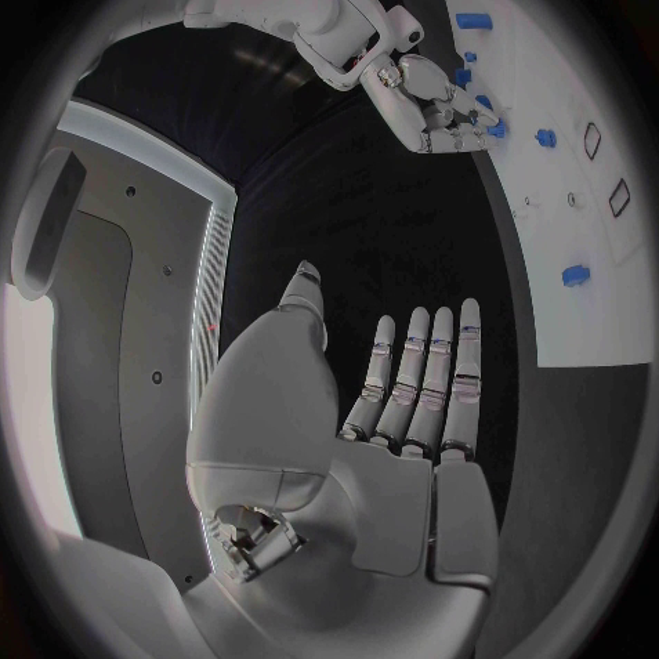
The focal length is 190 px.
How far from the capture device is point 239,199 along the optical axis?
140.8 centimetres

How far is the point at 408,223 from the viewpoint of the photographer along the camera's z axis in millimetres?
580

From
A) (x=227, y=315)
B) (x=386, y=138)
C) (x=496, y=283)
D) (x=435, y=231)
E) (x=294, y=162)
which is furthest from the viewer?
(x=227, y=315)

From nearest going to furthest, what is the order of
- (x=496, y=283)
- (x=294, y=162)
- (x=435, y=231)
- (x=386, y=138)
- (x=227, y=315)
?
(x=496, y=283) < (x=435, y=231) < (x=386, y=138) < (x=294, y=162) < (x=227, y=315)

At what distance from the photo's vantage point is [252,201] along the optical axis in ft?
4.111

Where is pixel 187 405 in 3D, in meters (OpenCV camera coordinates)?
(-0.994, 0.422, 1.044)

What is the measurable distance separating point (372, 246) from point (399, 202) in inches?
6.90

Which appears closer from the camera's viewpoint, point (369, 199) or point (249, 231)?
point (369, 199)

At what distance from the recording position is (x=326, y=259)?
2.518ft

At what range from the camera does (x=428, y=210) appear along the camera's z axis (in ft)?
1.768

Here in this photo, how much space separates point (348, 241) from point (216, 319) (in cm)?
110.1

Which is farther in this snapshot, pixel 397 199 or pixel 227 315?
pixel 227 315

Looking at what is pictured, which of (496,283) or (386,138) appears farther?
(386,138)

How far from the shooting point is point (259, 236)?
1107 mm

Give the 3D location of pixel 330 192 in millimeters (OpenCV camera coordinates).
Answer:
(5, -522, 804)

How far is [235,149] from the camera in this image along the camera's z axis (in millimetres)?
1127

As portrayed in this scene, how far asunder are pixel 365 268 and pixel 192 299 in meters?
1.230

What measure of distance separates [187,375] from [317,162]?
1.378m

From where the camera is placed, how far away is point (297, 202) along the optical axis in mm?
932

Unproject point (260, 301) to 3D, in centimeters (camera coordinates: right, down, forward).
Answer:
(-38.5, -12.4, 99.9)

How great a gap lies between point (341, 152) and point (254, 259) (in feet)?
2.339

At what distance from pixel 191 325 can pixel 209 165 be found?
3.564 feet

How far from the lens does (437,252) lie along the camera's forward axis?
51.6 cm
